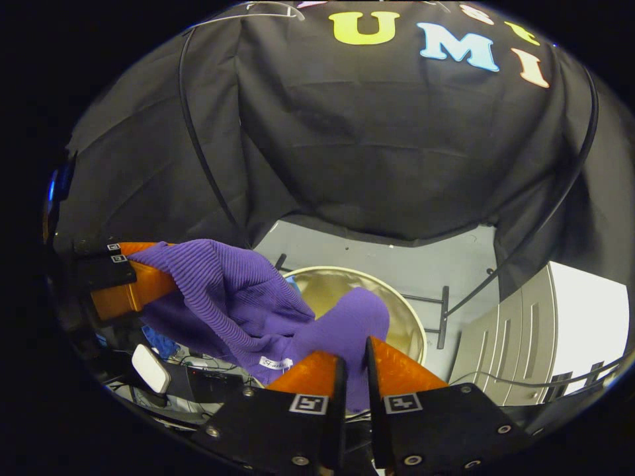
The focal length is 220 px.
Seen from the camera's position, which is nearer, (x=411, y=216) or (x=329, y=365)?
(x=329, y=365)

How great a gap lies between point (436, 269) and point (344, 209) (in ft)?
1.970

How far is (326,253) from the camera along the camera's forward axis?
1163mm

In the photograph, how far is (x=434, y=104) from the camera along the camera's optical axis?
56.6 centimetres

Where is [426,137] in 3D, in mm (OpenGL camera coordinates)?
(420, 477, -688)

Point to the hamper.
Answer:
(322, 287)

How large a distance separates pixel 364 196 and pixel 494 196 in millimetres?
707

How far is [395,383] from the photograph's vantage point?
0.245ft

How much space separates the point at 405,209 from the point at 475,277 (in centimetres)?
57.8

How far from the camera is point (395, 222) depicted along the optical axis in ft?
3.483

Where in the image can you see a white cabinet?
(567,330)

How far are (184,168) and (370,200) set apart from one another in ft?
2.842

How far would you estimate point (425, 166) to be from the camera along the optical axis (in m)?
0.789

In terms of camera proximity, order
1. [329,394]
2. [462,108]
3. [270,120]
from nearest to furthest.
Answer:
[329,394]
[462,108]
[270,120]

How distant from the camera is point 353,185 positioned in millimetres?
962

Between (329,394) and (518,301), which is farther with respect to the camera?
(518,301)

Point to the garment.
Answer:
(242, 291)

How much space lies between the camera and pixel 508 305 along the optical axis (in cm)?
37.5

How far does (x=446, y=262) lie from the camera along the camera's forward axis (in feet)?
3.209

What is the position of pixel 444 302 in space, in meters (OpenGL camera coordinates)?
(0.596, -0.355, -0.834)
